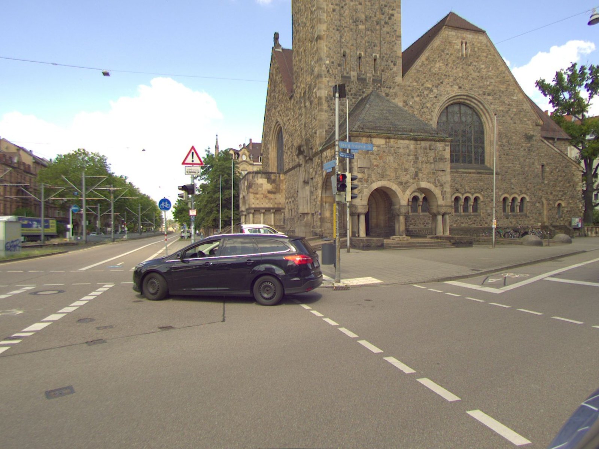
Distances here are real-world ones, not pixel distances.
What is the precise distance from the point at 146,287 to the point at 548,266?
13.5 metres

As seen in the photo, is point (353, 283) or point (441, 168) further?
point (441, 168)

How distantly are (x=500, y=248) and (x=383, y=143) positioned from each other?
8.81m

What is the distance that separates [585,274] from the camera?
445 inches

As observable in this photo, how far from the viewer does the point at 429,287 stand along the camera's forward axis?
9.91 meters

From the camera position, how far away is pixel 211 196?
50882 millimetres

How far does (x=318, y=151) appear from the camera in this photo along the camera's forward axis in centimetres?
2721

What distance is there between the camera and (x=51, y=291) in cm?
953

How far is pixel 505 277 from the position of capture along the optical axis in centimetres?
1141

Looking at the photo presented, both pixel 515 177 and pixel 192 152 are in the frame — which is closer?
pixel 192 152

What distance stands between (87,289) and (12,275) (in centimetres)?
506

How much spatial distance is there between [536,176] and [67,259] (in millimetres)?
38284

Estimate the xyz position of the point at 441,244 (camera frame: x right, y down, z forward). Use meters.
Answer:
(8.32, 1.12, 21.97)

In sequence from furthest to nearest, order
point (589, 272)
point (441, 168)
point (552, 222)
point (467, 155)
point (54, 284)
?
point (552, 222) > point (467, 155) > point (441, 168) > point (589, 272) > point (54, 284)

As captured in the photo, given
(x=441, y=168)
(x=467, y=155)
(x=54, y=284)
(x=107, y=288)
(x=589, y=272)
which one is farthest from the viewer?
(x=467, y=155)

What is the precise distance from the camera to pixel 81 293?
355 inches

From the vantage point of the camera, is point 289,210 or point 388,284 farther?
point 289,210

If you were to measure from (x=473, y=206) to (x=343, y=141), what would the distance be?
25.9 metres

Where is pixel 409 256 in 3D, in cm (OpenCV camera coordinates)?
(504, 138, 1709)

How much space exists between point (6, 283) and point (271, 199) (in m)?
26.8

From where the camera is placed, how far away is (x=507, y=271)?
12.7 metres

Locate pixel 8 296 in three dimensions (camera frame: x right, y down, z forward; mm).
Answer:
(-6670, 1602, 8462)

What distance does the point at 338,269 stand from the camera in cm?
1343
